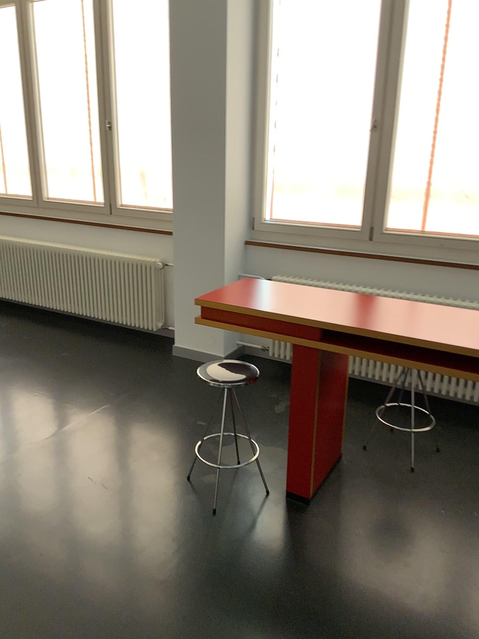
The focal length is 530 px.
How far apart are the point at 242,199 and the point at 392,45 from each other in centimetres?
136

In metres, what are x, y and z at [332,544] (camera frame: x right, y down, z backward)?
(0.38, 0.95, -2.19)

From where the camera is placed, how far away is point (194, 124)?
3.58m

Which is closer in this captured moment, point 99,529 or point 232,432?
point 99,529

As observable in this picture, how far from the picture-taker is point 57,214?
16.0 feet

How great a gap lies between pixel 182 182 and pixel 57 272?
5.56 ft

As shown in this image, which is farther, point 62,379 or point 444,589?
point 62,379

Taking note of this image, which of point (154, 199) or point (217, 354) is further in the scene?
point (154, 199)

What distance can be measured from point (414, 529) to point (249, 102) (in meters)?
2.88

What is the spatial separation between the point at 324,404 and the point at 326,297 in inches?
19.4

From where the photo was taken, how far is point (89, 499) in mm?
2441

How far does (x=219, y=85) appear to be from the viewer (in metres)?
3.37

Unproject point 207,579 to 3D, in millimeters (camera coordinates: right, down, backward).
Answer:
(-118, 1000, -1997)

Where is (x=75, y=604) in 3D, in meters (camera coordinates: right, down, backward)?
(-0.58, 1.03, -1.87)

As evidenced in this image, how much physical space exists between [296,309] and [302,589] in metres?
1.09

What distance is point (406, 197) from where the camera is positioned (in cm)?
345

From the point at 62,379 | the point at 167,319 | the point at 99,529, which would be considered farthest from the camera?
the point at 167,319

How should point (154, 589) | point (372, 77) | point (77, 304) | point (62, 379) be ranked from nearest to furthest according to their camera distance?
point (154, 589), point (372, 77), point (62, 379), point (77, 304)

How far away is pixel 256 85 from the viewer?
145 inches

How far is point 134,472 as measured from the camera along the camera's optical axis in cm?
266

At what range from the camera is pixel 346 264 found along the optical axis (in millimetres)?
3617

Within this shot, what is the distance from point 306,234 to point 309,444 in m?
1.74

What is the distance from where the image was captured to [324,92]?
11.7 feet
